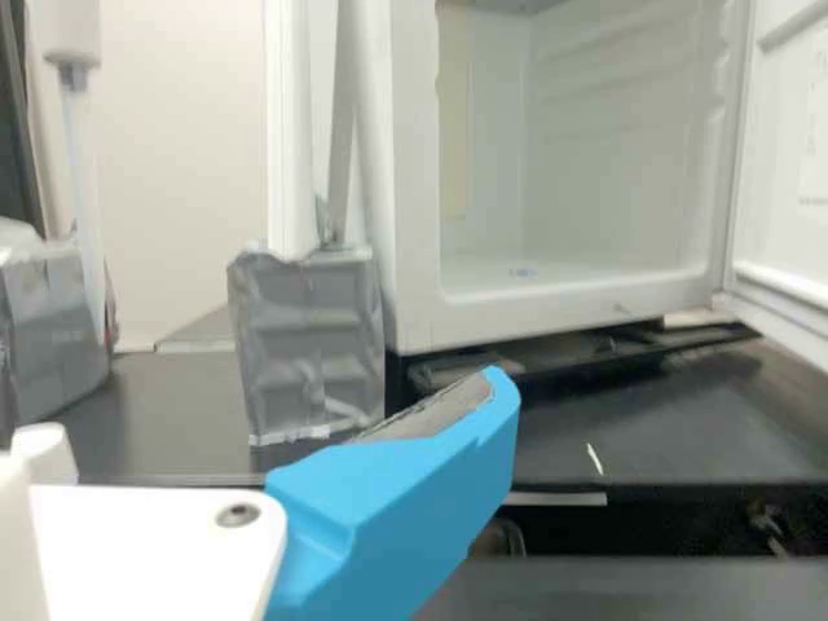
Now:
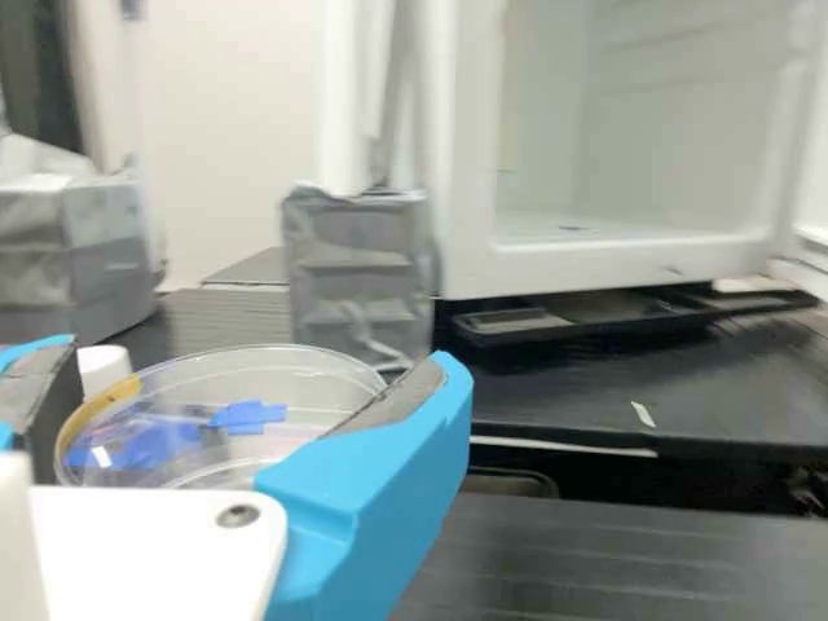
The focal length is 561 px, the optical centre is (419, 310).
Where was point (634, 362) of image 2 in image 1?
[587, 404]
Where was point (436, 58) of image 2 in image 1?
[376, 123]
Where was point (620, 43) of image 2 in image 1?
[557, 94]
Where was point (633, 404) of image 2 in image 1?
[585, 449]
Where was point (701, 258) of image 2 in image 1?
[645, 296]
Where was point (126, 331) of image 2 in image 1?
[75, 403]
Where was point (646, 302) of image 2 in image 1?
[595, 342]
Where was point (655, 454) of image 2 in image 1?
[605, 502]
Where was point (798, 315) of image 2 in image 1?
[742, 346]
